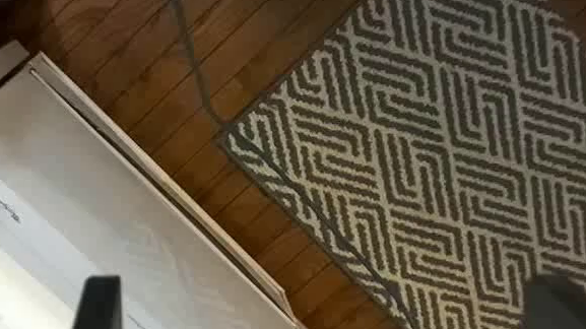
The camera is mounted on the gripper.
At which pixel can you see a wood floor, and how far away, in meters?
(98, 29), 1.3 metres
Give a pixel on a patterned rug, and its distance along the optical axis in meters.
(462, 152), 1.5 metres
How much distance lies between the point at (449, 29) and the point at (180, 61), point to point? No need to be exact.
Roughly 0.5 metres.
